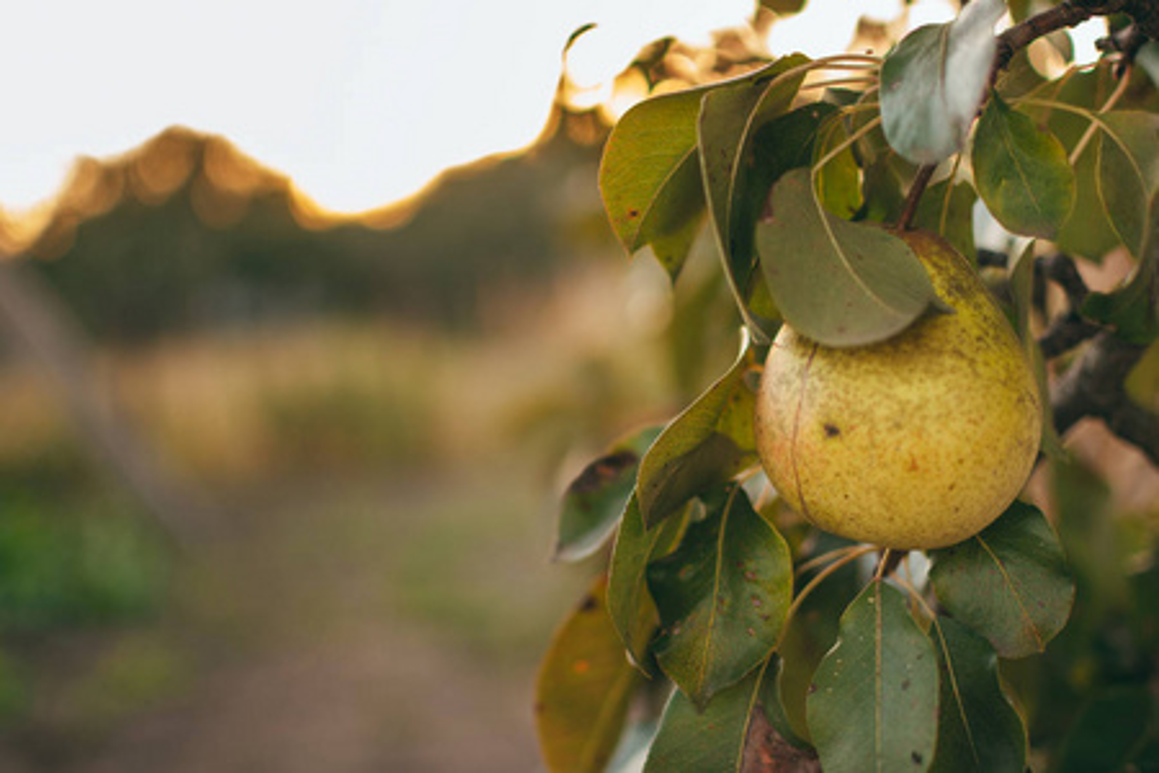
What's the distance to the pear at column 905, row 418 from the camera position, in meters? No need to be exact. Approximately 0.32 m
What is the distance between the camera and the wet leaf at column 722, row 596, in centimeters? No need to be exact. Approximately 36 cm
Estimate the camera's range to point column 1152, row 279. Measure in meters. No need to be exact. Approximately 0.39 m
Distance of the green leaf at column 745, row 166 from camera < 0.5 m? Yep
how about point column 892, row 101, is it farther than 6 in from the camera Yep
